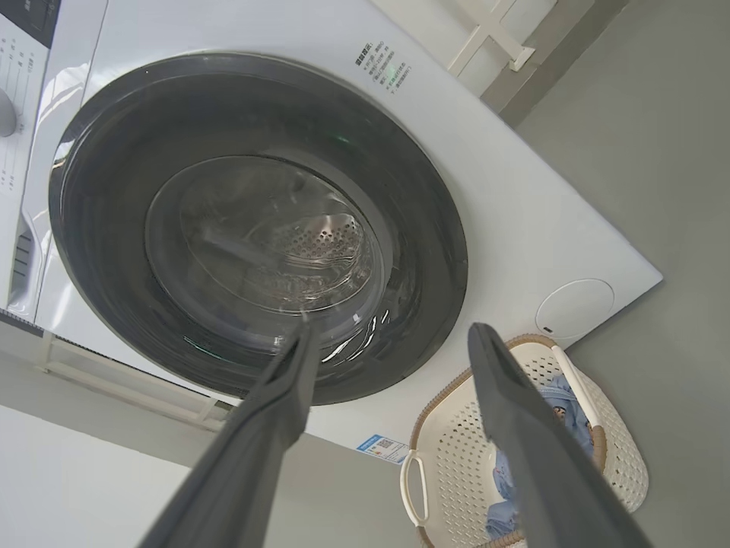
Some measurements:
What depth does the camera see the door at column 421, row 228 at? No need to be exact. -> 38 cm
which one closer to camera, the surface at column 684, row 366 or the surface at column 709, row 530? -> the surface at column 709, row 530
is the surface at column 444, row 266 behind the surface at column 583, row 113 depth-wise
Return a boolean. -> false
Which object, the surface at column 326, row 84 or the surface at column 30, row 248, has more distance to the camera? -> the surface at column 30, row 248
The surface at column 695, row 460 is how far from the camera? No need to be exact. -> 37 cm
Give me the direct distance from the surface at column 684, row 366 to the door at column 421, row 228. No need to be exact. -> 36 cm
